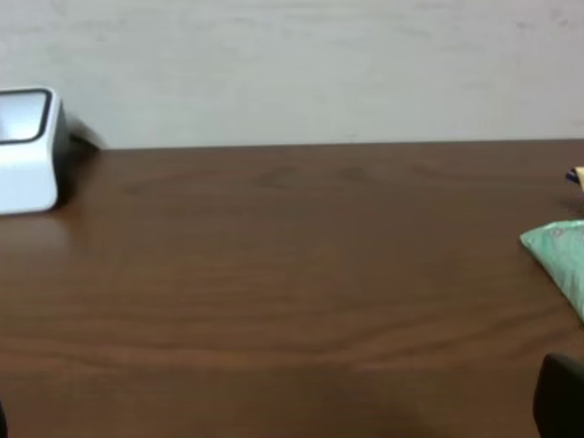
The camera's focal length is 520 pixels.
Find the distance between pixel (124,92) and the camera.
Approx. 0.574 metres.
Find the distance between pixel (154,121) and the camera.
Approx. 0.592 metres.
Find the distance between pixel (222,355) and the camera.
Approx. 0.327 metres.
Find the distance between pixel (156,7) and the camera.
Approx. 0.529 metres.
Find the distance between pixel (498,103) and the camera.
Approx. 0.598 metres.
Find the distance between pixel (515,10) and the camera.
Approx. 0.547 metres.
